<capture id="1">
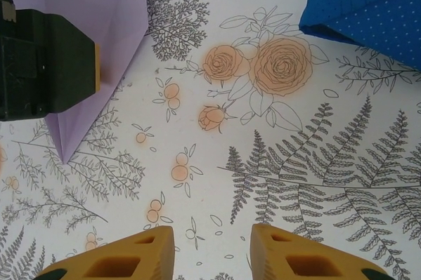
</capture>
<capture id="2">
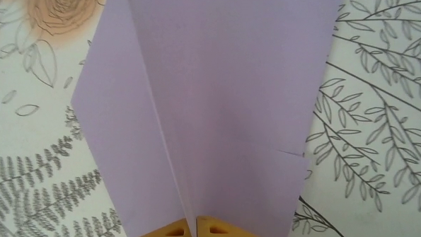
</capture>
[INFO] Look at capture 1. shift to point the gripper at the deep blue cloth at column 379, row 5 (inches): right: 3.1 and up: 2.8
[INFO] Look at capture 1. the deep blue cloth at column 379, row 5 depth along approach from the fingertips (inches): 2.9
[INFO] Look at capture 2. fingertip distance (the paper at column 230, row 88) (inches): 2.0
